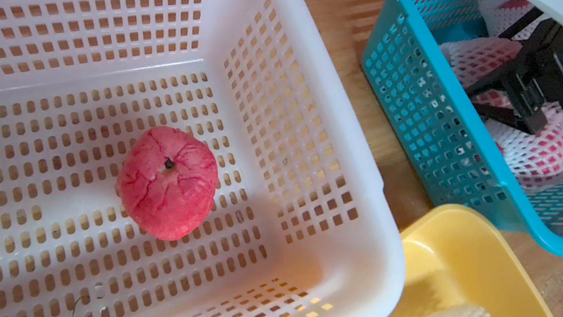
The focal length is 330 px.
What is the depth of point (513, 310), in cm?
27.5
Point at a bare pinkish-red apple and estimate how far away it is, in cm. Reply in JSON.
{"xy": [168, 178], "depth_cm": 20.5}
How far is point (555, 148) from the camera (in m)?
0.309
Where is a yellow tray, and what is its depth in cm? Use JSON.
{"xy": [464, 266], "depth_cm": 30.2}
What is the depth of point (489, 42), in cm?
34.6
